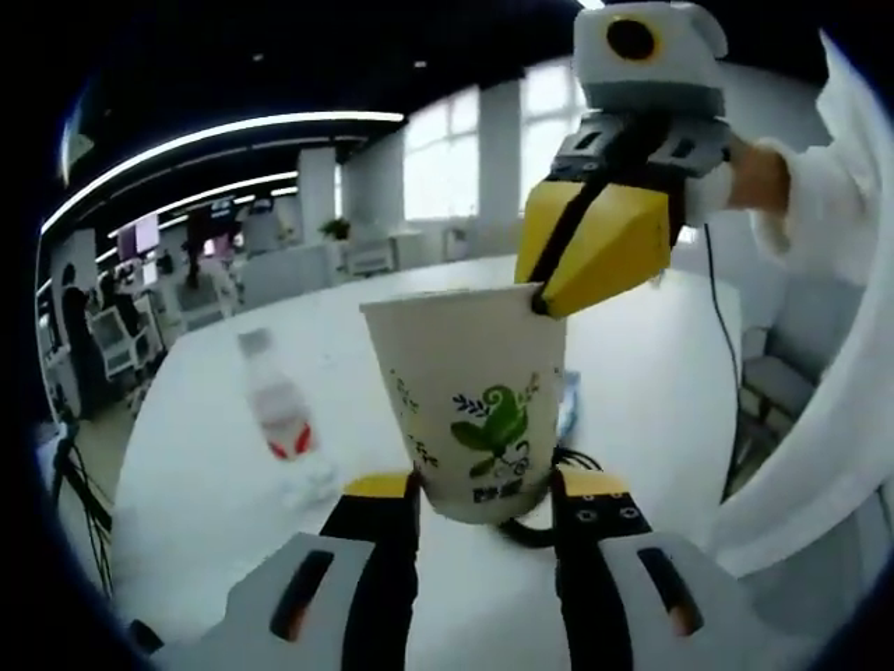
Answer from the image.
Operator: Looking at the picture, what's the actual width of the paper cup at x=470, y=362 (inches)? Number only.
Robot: 2.1
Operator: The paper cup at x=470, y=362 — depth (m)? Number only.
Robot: 0.075
